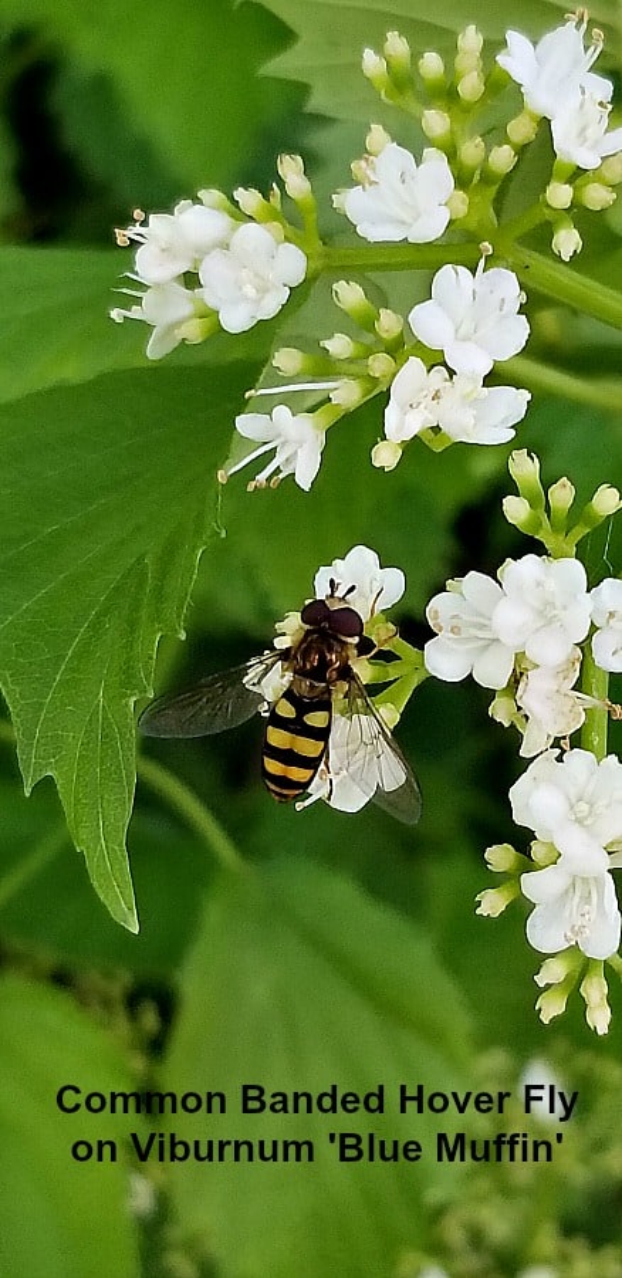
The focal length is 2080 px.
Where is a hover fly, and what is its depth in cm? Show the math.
Location: (304, 712)
Edge pixels: (159, 697), (418, 785)
Size in pixels = √((418 - 159)² + (785 - 697)²) = 274 px
Actual size ≈ 1.5 cm
Distance = focal length · actual size / size in pixels = 2080 · 1.5 / 274 = 11.4 cm
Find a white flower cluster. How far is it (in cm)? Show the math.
Location: (419, 388)
Edge pixels: (226, 476), (524, 320)
Size in pixels = √((524 - 226)² + (476 - 320)²) = 336 px
Actual size ≈ 1.7 cm
Distance = focal length · actual size / size in pixels = 2080 · 1.7 / 336 = 10.5 cm
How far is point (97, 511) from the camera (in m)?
0.114
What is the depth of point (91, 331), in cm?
12.7
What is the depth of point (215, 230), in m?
0.112
